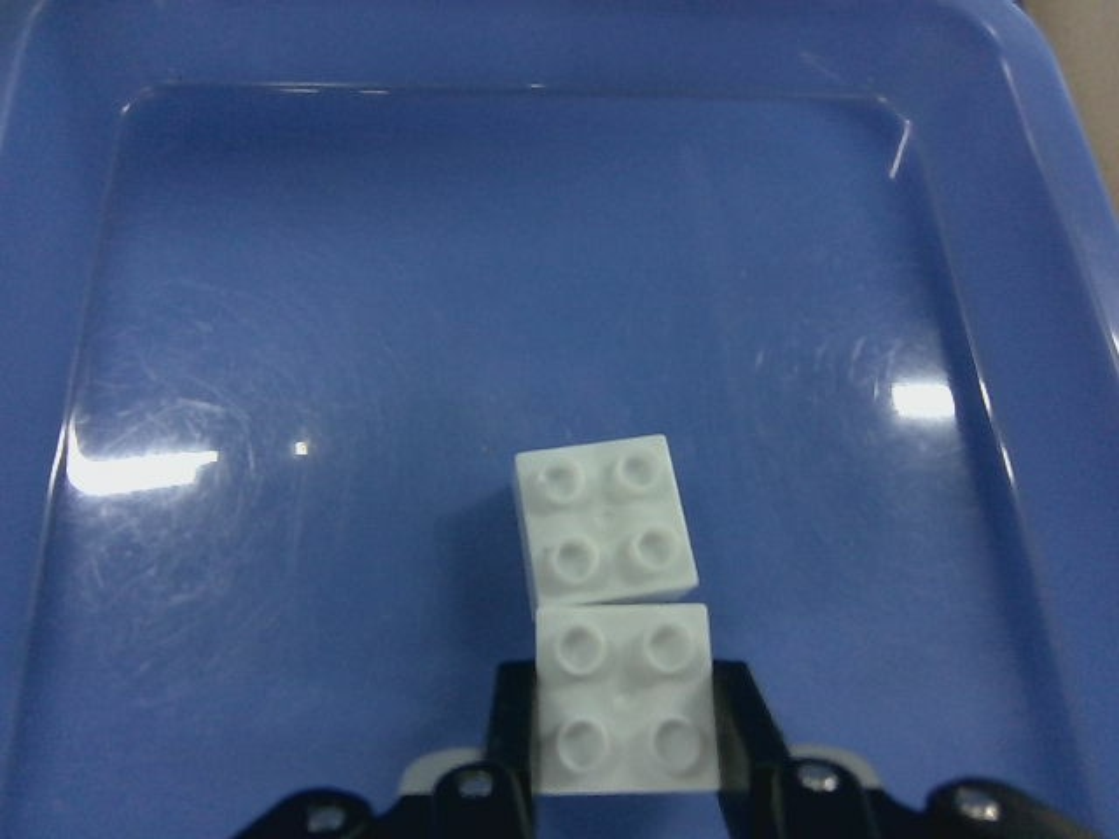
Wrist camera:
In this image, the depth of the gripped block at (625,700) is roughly fourteen centimetres.
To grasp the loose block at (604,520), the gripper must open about three centimetres.
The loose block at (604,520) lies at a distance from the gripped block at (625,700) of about three centimetres.
